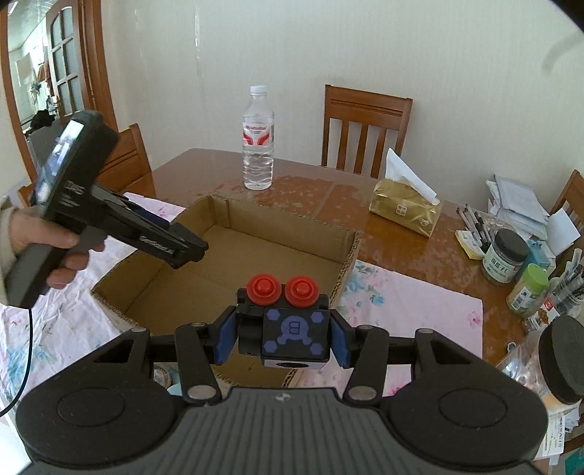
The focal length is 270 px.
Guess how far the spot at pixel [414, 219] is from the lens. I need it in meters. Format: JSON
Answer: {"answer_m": 0.45}
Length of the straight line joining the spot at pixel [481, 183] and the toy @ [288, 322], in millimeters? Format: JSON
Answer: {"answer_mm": 1339}
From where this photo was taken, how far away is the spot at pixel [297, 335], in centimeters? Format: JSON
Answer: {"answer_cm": 11}
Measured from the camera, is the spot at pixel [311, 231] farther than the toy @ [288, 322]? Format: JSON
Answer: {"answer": true}
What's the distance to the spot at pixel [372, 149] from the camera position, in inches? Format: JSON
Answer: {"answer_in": 44}
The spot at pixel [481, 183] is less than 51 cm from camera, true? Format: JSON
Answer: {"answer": false}
